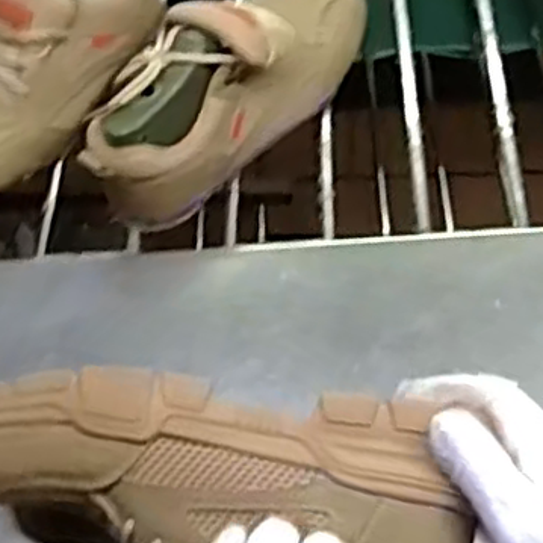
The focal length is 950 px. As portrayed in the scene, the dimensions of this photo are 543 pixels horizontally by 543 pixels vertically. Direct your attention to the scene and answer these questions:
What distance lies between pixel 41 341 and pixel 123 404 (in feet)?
0.543

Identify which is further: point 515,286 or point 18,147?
point 18,147

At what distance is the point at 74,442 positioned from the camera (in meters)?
0.480

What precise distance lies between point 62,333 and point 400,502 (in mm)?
260

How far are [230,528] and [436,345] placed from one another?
19.1 cm

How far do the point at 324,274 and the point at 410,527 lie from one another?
0.666 feet

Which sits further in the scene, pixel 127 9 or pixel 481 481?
pixel 127 9

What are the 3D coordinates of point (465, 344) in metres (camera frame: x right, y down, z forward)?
(0.120, 0.044, 0.591)

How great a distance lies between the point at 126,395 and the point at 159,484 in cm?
4.6

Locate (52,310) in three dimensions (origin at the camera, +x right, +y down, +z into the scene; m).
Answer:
(-0.143, 0.025, 0.631)

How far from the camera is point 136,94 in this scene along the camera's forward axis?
0.622m

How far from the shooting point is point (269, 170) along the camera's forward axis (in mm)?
1031

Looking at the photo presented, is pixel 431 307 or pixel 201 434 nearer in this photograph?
pixel 201 434

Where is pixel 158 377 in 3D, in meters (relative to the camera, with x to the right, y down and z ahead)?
(-0.056, 0.051, 0.479)

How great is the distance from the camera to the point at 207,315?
0.618m

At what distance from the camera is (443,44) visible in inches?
46.36

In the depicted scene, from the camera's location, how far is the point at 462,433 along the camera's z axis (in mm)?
459

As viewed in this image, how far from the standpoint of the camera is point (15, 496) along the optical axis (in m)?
0.507

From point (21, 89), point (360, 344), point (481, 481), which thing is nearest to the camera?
point (481, 481)

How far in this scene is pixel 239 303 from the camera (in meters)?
0.621

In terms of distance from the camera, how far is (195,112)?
2.126ft

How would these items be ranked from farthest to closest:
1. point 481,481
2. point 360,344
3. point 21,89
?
point 21,89, point 360,344, point 481,481

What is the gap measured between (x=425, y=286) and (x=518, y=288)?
5.8 centimetres
